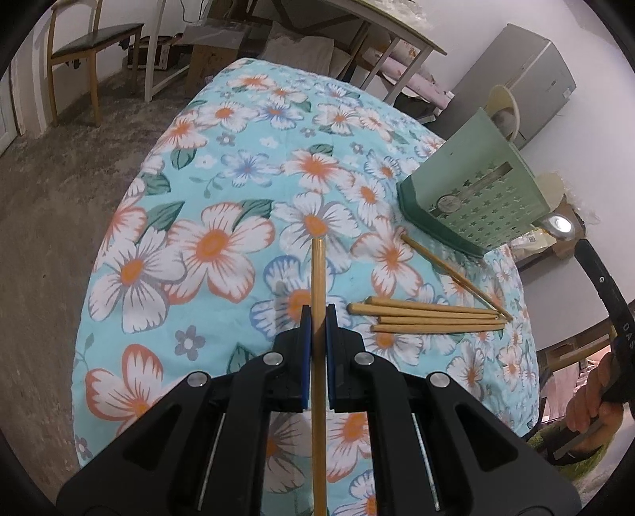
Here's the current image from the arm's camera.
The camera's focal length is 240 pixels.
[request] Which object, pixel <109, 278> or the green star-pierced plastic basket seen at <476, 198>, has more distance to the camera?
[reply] The green star-pierced plastic basket seen at <476, 198>.
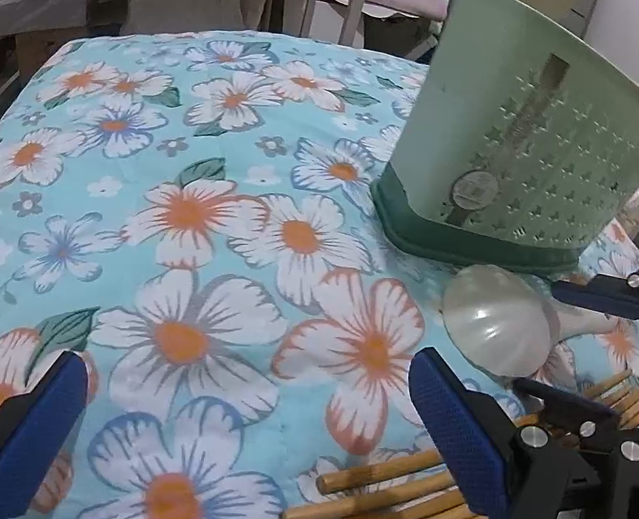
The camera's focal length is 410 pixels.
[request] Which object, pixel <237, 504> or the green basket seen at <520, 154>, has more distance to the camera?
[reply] The green basket seen at <520, 154>.
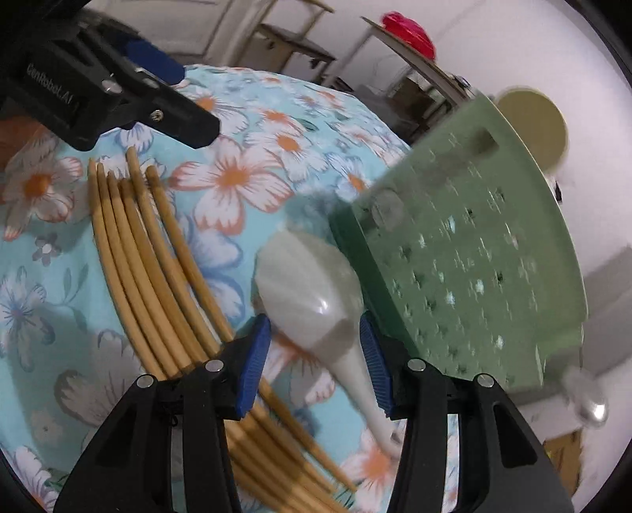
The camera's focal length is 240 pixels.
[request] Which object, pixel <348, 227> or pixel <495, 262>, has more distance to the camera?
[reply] Pixel <348, 227>.
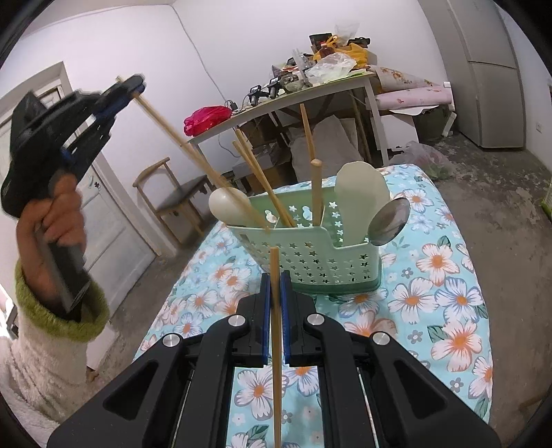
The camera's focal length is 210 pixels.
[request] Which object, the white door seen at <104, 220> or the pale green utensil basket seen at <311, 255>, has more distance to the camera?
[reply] The white door.
